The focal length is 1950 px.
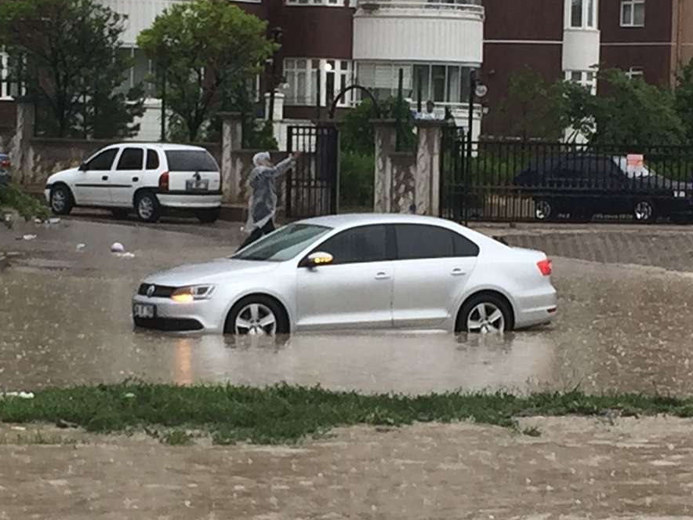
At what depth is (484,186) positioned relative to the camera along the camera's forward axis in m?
40.3

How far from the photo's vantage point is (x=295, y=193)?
4225 cm

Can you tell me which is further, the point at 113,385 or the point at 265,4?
the point at 265,4

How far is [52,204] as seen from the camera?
43.2 metres

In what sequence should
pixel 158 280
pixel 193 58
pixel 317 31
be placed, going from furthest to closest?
pixel 317 31 → pixel 193 58 → pixel 158 280

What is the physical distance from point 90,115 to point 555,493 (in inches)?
1532

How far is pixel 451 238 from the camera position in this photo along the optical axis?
2078cm

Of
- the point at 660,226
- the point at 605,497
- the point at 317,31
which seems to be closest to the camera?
the point at 605,497

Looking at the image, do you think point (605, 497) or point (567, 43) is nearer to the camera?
point (605, 497)

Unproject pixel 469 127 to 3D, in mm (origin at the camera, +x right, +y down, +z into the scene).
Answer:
(2833, -3040, 44833)

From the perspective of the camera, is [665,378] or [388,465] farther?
[665,378]

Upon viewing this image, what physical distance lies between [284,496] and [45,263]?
19630 millimetres

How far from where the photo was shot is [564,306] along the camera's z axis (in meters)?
24.9

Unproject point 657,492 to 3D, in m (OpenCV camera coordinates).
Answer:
(1.80, 1.35, 11.29)

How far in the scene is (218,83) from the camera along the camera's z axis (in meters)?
49.3

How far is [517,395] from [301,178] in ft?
89.8

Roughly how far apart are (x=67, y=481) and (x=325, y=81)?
49.8 metres

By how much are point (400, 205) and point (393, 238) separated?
20.3m

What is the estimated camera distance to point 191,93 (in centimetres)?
4900

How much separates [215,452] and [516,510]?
2.38 metres

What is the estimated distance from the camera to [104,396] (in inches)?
555

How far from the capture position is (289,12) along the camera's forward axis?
61.1 m

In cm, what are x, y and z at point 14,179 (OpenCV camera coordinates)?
(-796, -194, 4689)
